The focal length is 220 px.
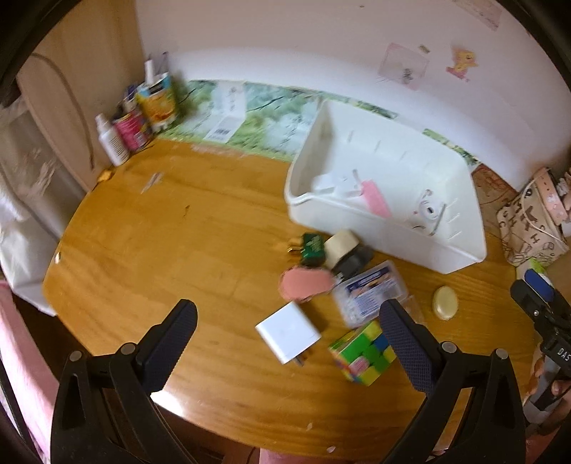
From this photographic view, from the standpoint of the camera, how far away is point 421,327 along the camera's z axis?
76 millimetres

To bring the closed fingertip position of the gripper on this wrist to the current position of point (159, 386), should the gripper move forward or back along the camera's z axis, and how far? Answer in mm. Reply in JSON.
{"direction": "back", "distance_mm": 70}

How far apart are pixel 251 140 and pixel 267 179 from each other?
113 mm

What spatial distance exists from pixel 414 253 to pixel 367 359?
0.164 m

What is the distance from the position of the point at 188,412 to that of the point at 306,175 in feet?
1.314

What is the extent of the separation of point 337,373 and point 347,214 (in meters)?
0.200

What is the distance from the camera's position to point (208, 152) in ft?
1.272

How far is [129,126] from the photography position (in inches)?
13.03

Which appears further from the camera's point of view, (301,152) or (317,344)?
(301,152)

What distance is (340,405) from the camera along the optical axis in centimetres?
21.4

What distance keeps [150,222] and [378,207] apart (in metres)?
0.372

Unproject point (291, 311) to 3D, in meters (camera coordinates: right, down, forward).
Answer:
(0.006, 0.082, 0.239)

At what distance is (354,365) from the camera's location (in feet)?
0.633

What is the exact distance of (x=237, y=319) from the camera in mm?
260

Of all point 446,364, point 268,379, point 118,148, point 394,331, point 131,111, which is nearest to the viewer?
point 446,364

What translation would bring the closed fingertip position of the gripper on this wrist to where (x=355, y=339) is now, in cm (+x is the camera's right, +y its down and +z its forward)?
(7.3, 7.2, 7.5)

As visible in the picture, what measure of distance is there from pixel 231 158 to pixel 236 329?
0.296 meters

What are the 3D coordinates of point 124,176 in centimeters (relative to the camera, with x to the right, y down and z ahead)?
(-34.3, -13.0, 35.6)

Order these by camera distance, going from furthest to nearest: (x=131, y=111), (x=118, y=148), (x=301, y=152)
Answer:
1. (x=118, y=148)
2. (x=131, y=111)
3. (x=301, y=152)

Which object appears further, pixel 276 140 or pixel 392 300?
pixel 276 140

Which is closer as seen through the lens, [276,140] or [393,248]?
[393,248]

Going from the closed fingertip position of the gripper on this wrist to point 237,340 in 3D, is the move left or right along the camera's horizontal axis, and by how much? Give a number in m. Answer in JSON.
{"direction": "left", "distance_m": 0.061}

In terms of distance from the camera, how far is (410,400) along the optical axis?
21.2 centimetres

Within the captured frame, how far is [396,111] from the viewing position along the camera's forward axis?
320 mm

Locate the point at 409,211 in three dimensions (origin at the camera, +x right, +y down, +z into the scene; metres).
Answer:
(0.222, -0.049, 0.348)

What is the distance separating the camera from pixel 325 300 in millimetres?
278

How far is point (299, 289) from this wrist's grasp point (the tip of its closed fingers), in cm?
14.0
